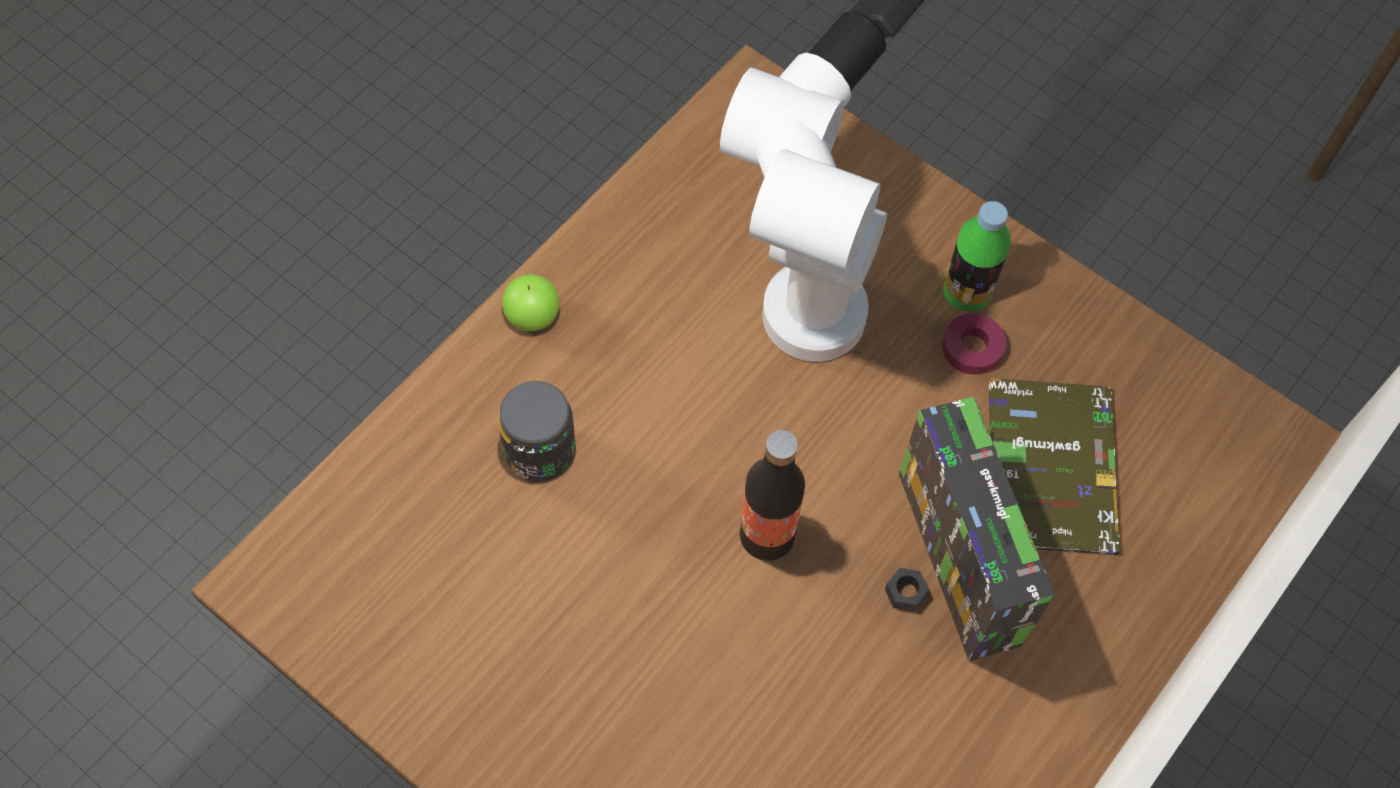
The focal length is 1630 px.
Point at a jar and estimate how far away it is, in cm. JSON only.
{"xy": [537, 431], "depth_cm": 170.9}
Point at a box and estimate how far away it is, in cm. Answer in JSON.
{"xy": [973, 529], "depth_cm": 160.4}
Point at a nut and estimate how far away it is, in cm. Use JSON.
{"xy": [911, 579], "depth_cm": 173.8}
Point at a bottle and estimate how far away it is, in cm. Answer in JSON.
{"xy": [978, 258], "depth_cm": 180.1}
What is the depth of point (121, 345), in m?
2.887
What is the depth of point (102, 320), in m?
2.909
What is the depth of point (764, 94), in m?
1.618
